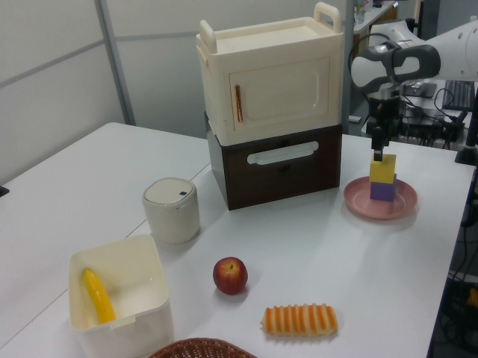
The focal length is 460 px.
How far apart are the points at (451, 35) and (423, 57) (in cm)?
5.8
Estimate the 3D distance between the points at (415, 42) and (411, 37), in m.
0.022
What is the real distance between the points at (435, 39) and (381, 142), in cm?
36.2
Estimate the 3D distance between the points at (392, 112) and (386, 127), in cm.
4.8
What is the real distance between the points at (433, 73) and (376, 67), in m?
0.144
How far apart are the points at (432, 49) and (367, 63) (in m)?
0.172
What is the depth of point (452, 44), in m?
0.796
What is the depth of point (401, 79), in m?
0.900
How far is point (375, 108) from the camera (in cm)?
115.5
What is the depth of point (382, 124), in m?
1.165
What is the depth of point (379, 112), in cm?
115.2
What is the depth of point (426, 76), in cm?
85.0
